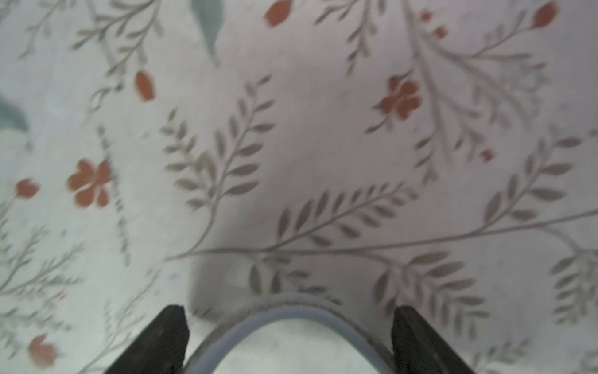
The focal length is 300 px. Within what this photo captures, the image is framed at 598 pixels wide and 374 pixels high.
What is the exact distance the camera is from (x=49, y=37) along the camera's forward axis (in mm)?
95

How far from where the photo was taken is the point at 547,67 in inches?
3.76

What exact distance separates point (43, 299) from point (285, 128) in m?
0.104

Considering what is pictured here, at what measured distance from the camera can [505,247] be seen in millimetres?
104

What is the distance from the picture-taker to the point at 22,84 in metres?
0.097

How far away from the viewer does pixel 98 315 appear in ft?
0.355

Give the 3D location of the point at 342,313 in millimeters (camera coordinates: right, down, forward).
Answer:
(15, 40, 107)

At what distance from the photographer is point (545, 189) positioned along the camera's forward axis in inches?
3.97

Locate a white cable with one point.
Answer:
[290,309]

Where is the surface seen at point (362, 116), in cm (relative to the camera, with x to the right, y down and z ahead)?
(2.1, -2.2, 9.8)

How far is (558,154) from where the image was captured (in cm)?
9.9

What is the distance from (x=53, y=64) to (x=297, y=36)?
3.32 inches

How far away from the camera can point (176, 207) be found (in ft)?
0.336

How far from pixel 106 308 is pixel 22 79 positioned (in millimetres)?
80

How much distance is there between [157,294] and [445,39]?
4.98 inches
